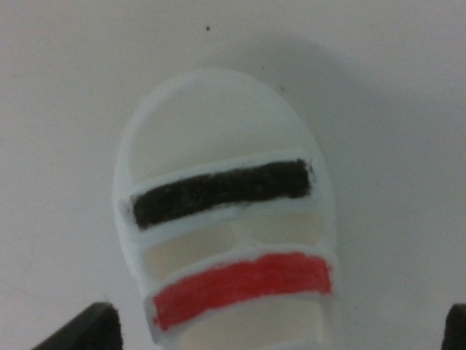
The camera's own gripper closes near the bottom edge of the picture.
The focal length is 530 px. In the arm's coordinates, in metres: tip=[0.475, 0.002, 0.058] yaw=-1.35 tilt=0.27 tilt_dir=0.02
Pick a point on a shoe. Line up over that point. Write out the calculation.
Shoe: pixel (230, 264)
Where the gripper would land: (281, 327)
Error right in the picture ≈ -0.012 m
Error up in the picture ≈ 0.015 m
Picture right, in the arm's axes = (cos(yaw), sin(yaw)) = (cos(-1.35), sin(-1.35)) = (0.219, -0.976)
Picture up, in the arm's axes = (-sin(yaw), cos(yaw)) = (0.976, 0.219)
Move = error right × picture right + error up × picture up = -0.012 × (0.219, -0.976) + 0.015 × (0.976, 0.219) = (0.012, 0.015) m
Target = tip + move = (0.475, 0.002) + (0.012, 0.015) = (0.487, 0.017) m
Length of the move = √(0.012² + 0.015²) = 0.019 m
Lined up to begin with (within 0.02 m)? 0.019 < 0.02, so yes
